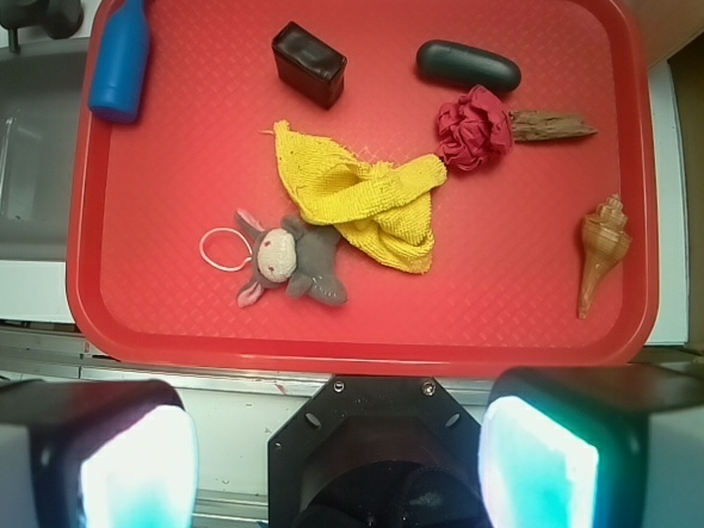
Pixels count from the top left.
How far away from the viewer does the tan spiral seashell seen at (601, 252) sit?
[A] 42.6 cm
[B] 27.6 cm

B

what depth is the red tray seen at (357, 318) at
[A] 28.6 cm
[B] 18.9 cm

A

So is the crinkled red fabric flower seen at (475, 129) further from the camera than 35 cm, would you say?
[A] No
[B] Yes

A

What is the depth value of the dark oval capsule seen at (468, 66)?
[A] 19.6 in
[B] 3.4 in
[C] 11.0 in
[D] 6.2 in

C

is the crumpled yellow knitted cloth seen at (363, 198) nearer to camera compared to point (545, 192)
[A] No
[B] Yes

B

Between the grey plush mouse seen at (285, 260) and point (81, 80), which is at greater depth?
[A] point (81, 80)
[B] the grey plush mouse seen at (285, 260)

A

